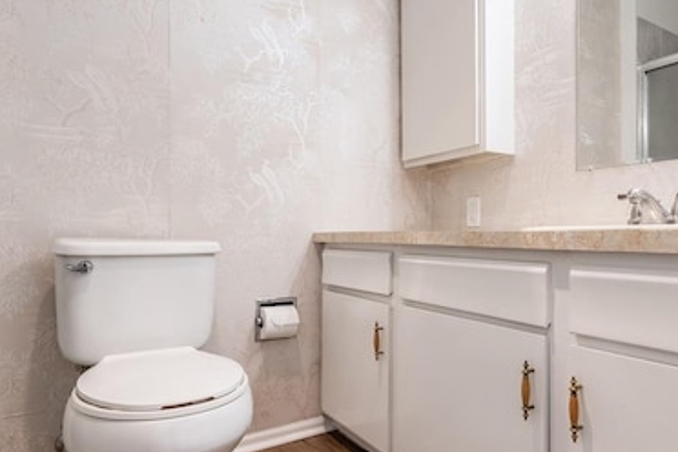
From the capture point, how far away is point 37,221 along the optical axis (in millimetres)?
1631

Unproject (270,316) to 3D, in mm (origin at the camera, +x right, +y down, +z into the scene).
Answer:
(-221, 318, 1830)

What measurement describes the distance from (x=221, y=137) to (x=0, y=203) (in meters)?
0.62

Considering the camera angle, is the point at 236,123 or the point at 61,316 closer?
the point at 61,316

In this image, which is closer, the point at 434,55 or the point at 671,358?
the point at 671,358

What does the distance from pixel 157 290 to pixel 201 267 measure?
13 centimetres

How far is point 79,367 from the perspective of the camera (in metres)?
1.65

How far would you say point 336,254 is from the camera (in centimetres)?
182

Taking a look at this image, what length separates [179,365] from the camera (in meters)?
1.30

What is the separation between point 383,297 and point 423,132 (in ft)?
2.54

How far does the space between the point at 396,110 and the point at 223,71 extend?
703mm

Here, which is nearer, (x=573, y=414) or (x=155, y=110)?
(x=573, y=414)

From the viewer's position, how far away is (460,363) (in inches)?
46.3

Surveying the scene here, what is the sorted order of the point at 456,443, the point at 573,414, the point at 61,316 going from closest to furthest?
the point at 573,414 < the point at 456,443 < the point at 61,316

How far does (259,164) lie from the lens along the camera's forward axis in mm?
1883

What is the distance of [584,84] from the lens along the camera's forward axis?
1.50 metres

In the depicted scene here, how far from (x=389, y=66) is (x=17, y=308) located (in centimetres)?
152

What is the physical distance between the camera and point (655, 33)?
4.40ft

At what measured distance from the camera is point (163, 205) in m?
1.76

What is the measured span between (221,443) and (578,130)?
52.7 inches

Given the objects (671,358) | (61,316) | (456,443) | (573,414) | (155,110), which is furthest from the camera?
(155,110)

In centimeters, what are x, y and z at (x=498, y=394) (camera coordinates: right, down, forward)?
(35, 37, 105)

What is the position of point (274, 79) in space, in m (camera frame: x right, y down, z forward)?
(-0.21, -0.53, 1.91)
